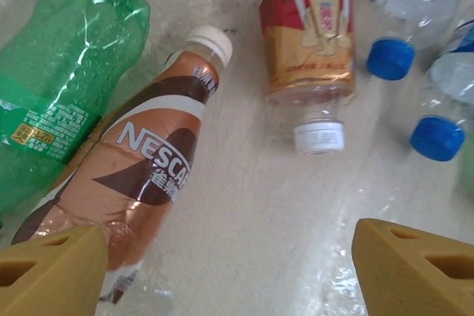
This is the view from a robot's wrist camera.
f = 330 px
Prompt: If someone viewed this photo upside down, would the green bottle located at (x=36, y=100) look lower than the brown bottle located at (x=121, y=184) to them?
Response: Yes

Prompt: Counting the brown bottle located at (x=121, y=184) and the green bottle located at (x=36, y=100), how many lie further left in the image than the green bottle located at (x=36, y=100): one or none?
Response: None

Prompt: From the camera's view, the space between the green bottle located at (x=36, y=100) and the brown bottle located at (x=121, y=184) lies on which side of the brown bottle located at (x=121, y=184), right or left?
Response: Left

